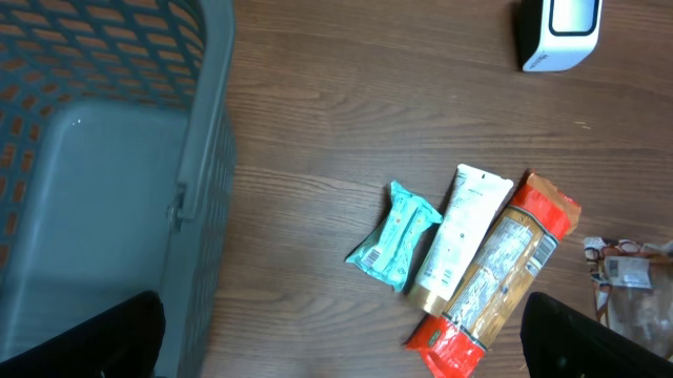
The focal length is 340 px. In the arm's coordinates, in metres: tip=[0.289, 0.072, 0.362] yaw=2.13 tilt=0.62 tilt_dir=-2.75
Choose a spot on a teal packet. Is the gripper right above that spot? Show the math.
Teal packet: at (382, 256)
Spot straight below the gripper: (305, 256)
Gap right in the image ≈ 0.098 m
Gap up in the image ≈ 0.001 m
Image right, in the arm's axes = (cos(yaw), sin(yaw)) = (cos(2.13), sin(2.13)) = (-0.531, 0.848)
Image up, in the arm's axes = (-sin(yaw), cos(yaw)) = (-0.848, -0.531)
Move = gap right * image right + gap up * image up = 0.098 * (-0.531, 0.848) + 0.001 * (-0.848, -0.531) = (-0.053, 0.083) m
New position = tip + move = (0.289, 0.072) + (-0.053, 0.083) = (0.236, 0.155) m
Distance to move = sqrt((-0.053)^2 + 0.083^2) = 0.098 m
Lined up (within 0.02 m)? 0.098 >= 0.02, so no
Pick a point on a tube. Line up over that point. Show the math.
Tube: at (482, 188)
Spot straight below the gripper: (305, 256)
Gap right in the image ≈ 0.238 m
Gap up in the image ≈ 0.093 m
Image right, in the arm's axes = (cos(yaw), sin(yaw)) = (cos(2.13), sin(2.13)) = (-0.531, 0.848)
Image up, in the arm's axes = (-sin(yaw), cos(yaw)) = (-0.848, -0.531)
Move = gap right * image right + gap up * image up = 0.238 * (-0.531, 0.848) + 0.093 * (-0.848, -0.531) = (-0.205, 0.152) m
New position = tip + move = (0.289, 0.072) + (-0.205, 0.152) = (0.084, 0.224) m
Distance to move = sqrt((-0.205)^2 + 0.152^2) = 0.255 m
Lined up to begin with (within 0.02 m)? 0.255 >= 0.02, so no
